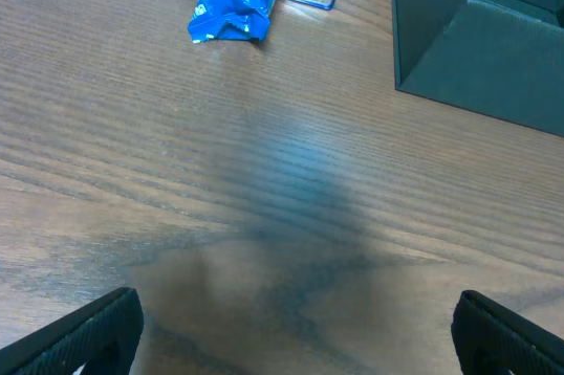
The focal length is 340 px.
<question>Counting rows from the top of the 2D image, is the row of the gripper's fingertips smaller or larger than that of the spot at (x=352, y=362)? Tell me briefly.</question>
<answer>The row number is smaller for the gripper's fingertips.</answer>
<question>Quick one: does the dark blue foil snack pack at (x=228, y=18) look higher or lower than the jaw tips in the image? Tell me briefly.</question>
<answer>In the image, the dark blue foil snack pack at (x=228, y=18) appears higher than the jaw tips.</answer>
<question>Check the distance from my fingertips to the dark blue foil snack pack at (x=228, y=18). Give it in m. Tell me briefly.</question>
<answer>That's about 0.204 m.</answer>
